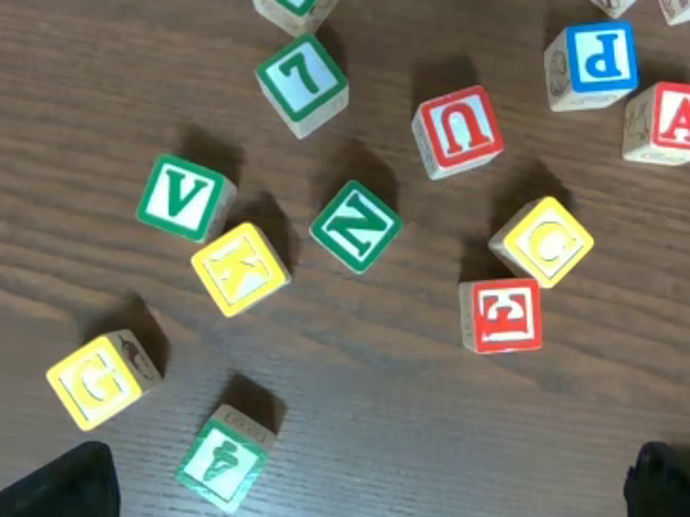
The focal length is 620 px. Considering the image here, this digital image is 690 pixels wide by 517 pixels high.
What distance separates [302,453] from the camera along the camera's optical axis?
0.287 metres

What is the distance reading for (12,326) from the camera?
0.288 m

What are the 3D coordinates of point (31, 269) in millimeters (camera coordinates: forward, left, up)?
(289, 145, -5)

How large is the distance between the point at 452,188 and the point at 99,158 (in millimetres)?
166

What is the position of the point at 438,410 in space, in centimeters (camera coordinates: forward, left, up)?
(28.8, -4.4, -7.1)

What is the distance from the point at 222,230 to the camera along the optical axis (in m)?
0.289

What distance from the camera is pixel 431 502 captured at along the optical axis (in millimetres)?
286

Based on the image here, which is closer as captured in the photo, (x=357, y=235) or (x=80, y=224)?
(x=357, y=235)

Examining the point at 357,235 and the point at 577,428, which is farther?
the point at 577,428

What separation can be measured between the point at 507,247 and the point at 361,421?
0.105 metres

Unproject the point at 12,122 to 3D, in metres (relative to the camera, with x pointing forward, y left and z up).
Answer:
(0.292, 0.155, 0.064)

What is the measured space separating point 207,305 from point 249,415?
0.055 metres

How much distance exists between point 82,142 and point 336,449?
0.609ft

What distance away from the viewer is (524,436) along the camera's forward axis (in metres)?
0.287

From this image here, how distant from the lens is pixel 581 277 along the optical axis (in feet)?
0.951

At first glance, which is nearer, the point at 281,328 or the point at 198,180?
the point at 198,180

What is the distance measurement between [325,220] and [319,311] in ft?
0.164

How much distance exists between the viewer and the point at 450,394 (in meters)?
0.288

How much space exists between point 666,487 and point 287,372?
0.723 ft

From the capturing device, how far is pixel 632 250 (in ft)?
0.953

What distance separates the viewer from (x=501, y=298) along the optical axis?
0.259m
